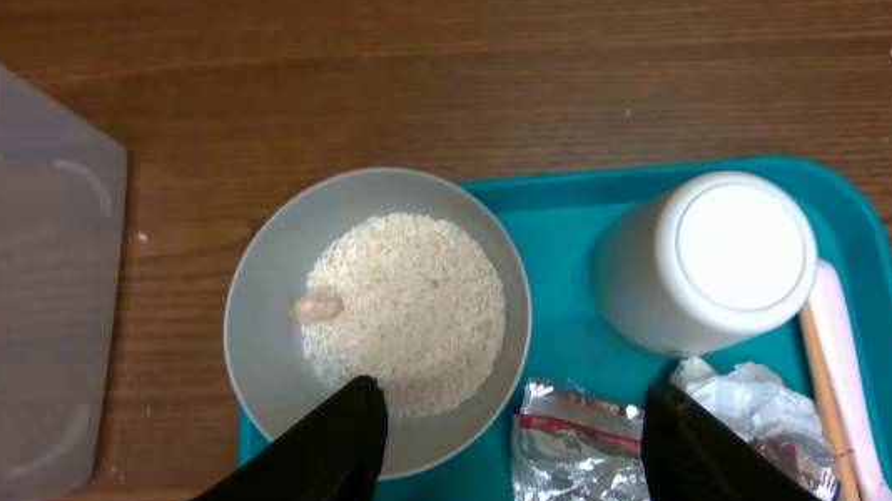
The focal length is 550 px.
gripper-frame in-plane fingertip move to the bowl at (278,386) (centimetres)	left: 10 and down: 9
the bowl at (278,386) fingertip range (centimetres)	17
